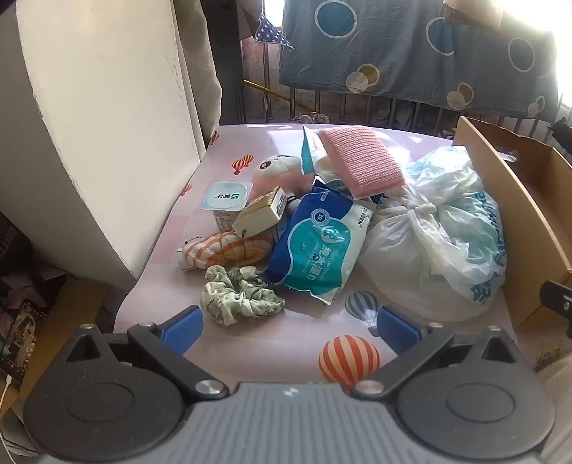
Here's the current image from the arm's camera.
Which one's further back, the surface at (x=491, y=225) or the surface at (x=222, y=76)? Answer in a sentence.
I think the surface at (x=222, y=76).
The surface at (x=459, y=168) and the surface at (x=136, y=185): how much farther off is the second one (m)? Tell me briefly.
0.050 meters behind.
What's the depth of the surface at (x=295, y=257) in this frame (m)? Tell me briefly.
Close to 0.294 meters.
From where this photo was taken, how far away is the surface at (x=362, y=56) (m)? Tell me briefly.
Depth: 1.166 meters.
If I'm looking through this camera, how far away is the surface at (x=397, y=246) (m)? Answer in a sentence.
It's 0.286 meters away.
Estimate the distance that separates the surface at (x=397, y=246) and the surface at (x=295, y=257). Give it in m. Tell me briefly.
Roughly 0.115 meters.
